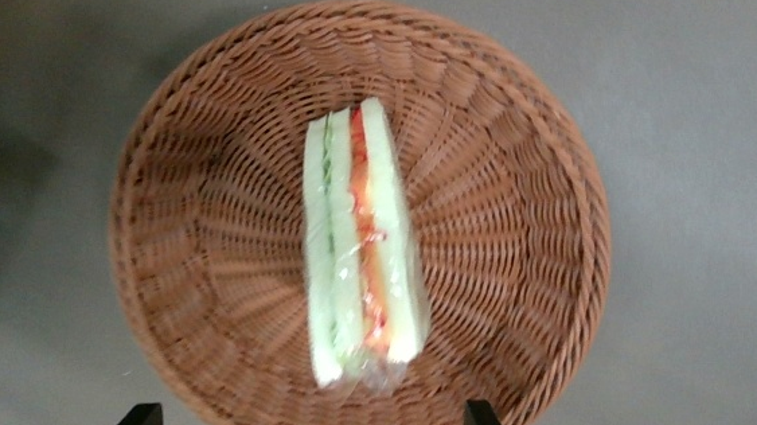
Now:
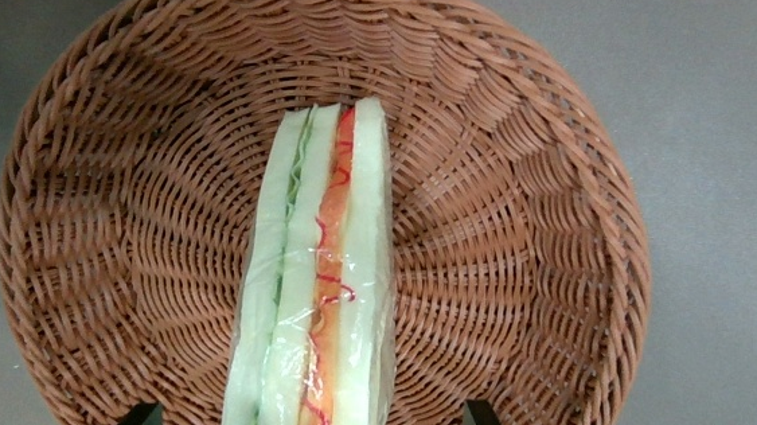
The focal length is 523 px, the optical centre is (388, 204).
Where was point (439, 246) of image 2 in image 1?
[444, 203]
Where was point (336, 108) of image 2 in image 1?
[347, 111]
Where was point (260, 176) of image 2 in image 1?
[298, 175]
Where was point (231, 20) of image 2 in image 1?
[259, 62]
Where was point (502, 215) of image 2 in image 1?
[488, 170]
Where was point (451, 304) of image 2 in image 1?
[462, 248]
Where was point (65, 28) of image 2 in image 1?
[129, 94]
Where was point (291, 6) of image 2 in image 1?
[301, 42]
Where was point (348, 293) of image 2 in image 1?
[381, 235]
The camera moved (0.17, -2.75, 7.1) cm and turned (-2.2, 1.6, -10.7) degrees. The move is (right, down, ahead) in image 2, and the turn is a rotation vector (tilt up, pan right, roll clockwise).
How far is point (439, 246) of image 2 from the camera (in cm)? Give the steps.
Match in image 1: (444, 203)
Lens distortion: small
Corrected for the turn = (444, 203) rotated by (2.2, -1.6, 10.7) degrees = (430, 192)
Disparity in y = 192 - 246 = -54 px
Pixels from centre = 192 - 204 = -12 px
Depth = (focal length · move down - pixels from centre · move ahead) / disparity = (523 · (-2.75) - (-12) · 7.1) / (-54) = (-1438.25 - (-85.2)) / (-54) = -1353.05 / (-54) = 25.1 cm
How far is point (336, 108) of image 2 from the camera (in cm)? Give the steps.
Match in image 1: (347, 111)
Lens distortion: small
Corrected for the turn = (347, 111) rotated by (2.2, -1.6, 10.7) degrees = (352, 83)
Disparity in y = 83 - 108 = -25 px
Pixels from centre = 83 - 204 = -121 px
Depth = (focal length · move down - pixels from centre · move ahead) / disparity = (523 · (-2.75) - (-121) · 7.1) / (-25) = (-1438.25 - (-859.1)) / (-25) = -579.15 / (-25) = 23.2 cm
